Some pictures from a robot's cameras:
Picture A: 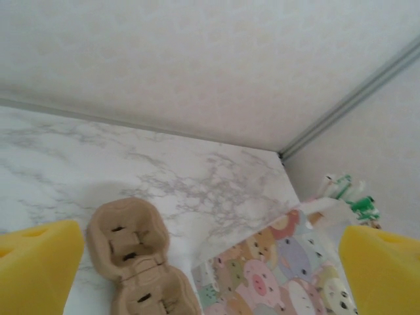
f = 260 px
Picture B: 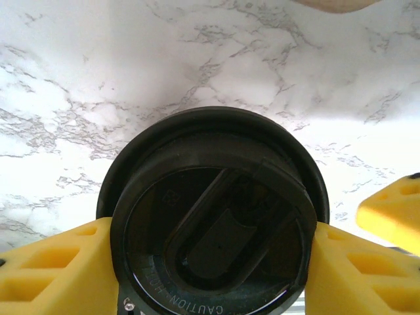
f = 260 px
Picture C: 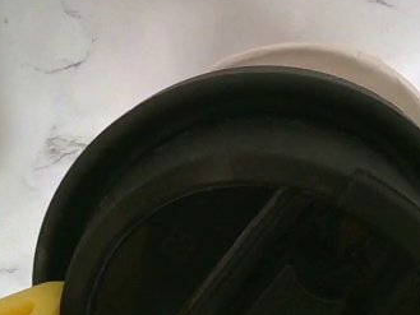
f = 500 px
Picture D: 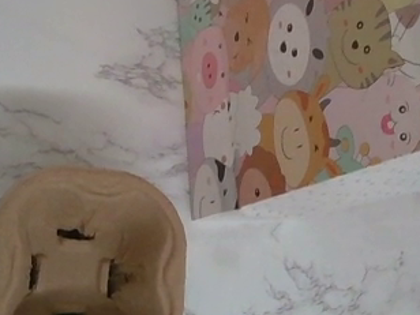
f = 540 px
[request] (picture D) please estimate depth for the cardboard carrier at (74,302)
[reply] 31.6 cm.
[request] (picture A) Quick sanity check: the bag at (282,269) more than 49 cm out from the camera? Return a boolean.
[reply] False
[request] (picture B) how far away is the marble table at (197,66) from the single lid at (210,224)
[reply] 16.6 cm.
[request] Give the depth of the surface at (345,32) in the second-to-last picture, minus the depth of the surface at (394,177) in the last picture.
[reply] -8.3 cm.
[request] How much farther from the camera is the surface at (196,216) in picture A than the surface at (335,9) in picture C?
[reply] 32.8 cm.
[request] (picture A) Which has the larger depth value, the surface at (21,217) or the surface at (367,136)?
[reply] The surface at (367,136).
